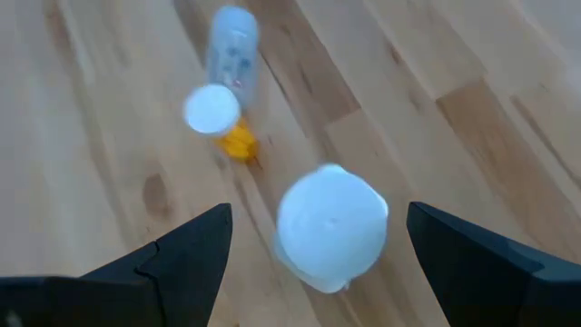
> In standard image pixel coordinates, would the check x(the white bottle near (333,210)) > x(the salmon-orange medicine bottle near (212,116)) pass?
Yes.
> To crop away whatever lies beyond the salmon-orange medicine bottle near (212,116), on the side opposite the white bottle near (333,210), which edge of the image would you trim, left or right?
Left.
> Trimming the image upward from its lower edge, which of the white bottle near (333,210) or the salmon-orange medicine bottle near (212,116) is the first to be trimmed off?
The white bottle.
